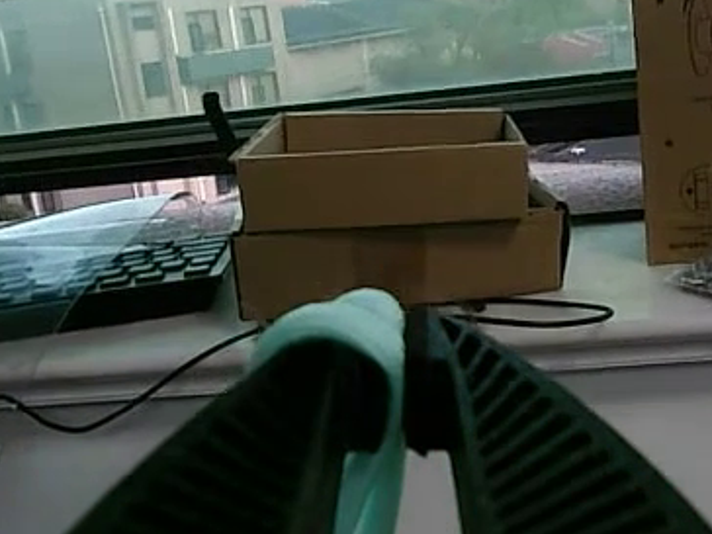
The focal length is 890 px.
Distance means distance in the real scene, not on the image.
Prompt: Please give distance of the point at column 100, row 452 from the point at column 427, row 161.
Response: 25 centimeters

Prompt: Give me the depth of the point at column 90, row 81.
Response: 94 centimeters

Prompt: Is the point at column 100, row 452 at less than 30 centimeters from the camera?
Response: No

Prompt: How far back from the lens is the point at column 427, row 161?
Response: 52 centimeters

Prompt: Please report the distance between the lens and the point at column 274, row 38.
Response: 90 centimeters

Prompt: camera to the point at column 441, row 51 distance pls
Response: 89 centimeters

